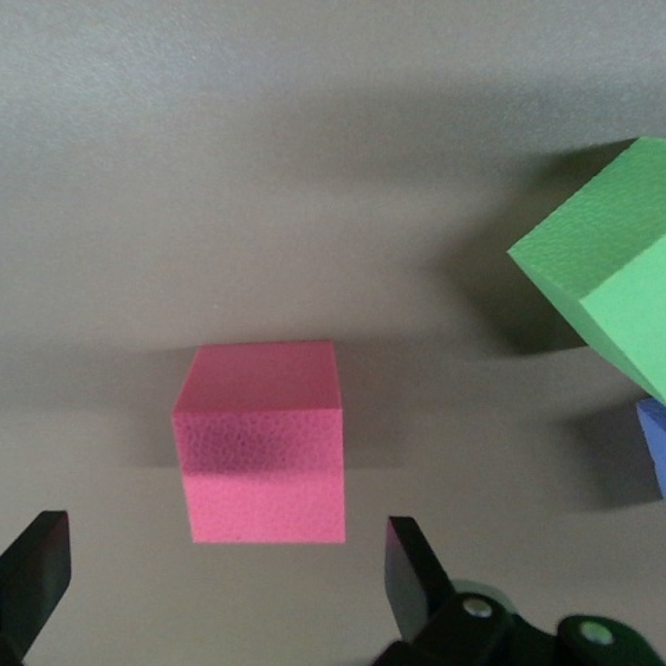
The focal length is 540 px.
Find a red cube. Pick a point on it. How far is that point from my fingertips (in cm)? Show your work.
Where the fingertips would meet: pixel (228, 542), depth ≈ 16.4 cm
Red cube: pixel (261, 440), depth ≈ 19.1 cm
Ahead = object depth - fingertip depth = 19.1 - 16.4 = 2.7 cm
Right of the fingertips ≈ 1.0 cm
Down from the fingertips ≈ -2.6 cm
Distance = √(ahead² + right² + down²) = √(2.7² + 1.0² + (-2.6)²) = 3.9 cm
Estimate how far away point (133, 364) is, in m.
0.250
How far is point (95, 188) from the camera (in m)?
0.218
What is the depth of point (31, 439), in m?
0.270
